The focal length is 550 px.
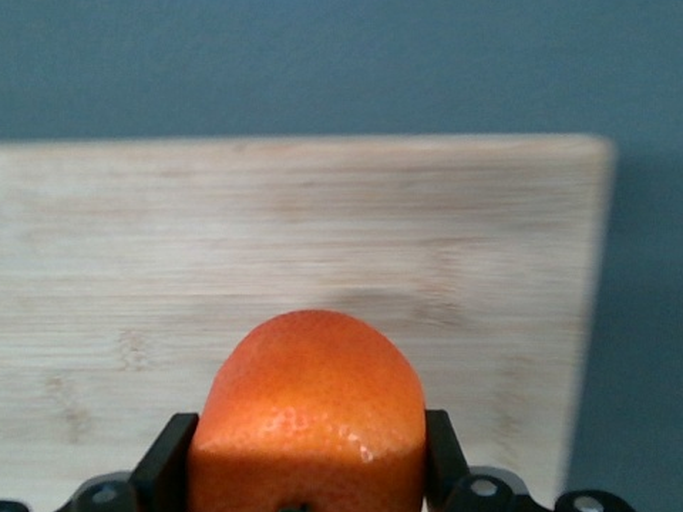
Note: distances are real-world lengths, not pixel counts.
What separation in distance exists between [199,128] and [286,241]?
0.171 feet

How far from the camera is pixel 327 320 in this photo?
0.528 feet

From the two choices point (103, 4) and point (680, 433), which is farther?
point (680, 433)

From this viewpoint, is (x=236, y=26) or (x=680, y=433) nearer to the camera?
(x=236, y=26)

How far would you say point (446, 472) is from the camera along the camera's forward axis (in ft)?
0.405

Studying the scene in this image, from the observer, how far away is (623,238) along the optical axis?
0.212 m

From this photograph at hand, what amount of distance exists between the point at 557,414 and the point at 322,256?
11.8cm

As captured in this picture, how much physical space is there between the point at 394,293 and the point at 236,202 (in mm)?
68

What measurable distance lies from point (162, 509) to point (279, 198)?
110 millimetres

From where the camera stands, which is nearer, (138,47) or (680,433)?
(138,47)

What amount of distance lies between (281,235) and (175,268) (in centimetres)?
4.4

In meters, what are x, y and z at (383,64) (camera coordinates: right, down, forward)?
(0.015, -0.067, 0.193)

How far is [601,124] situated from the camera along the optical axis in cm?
19.8

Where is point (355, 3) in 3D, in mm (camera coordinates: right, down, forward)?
(5, -86, 187)

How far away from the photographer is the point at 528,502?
0.116 m

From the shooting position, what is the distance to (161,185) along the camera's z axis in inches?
7.94

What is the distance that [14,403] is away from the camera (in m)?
0.240

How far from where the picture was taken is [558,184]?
19.3 cm

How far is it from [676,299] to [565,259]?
0.058 m

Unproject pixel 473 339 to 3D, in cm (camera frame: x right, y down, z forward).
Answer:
(5.2, 3.3, 21.6)

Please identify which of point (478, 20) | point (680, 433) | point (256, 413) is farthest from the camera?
point (680, 433)

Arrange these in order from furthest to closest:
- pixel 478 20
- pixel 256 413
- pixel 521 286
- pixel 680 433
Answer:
pixel 680 433 > pixel 521 286 > pixel 478 20 > pixel 256 413

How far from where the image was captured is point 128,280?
0.708 feet
